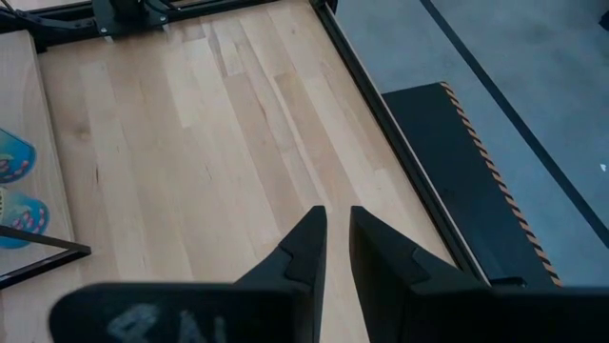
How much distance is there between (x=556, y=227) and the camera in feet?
4.882

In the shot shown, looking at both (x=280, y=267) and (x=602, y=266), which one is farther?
(x=602, y=266)

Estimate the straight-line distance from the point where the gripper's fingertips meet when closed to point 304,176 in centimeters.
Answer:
41.4

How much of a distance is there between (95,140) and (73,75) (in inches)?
5.74

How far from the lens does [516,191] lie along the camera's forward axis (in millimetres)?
1543

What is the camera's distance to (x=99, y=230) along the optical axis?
1.498 feet

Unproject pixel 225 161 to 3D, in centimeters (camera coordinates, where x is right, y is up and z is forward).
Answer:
(-13.1, 1.4, 51.9)

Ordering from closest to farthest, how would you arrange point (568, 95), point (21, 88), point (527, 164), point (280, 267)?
point (280, 267) → point (21, 88) → point (527, 164) → point (568, 95)

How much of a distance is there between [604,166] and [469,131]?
30.47 inches

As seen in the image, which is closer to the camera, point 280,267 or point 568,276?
point 280,267

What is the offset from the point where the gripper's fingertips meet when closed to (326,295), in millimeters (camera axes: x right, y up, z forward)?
(24, -168, 344)

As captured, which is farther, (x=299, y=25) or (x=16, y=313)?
(x=299, y=25)

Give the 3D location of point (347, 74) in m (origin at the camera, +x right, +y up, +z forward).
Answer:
(0.088, 0.190, 0.615)

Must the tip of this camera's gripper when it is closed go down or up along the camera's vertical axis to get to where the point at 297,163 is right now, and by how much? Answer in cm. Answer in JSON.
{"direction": "up", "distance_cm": 3.0}

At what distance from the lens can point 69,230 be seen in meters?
0.419

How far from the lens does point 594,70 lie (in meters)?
1.927

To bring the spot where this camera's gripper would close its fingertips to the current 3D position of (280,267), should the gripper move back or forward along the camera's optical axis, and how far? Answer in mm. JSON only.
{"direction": "back", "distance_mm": 46}

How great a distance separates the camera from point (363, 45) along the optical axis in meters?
1.811

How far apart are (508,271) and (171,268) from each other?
57.97 inches

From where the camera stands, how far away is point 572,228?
1.497 meters

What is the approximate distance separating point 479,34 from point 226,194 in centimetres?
211.5

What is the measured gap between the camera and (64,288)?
1.387 feet

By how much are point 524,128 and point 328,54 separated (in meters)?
1.596

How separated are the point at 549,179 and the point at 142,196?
1895mm

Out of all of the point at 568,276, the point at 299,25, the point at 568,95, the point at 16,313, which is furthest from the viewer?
the point at 568,95

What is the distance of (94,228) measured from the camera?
457 millimetres

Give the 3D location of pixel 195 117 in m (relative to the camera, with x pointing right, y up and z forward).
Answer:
(-0.192, 0.092, 0.545)
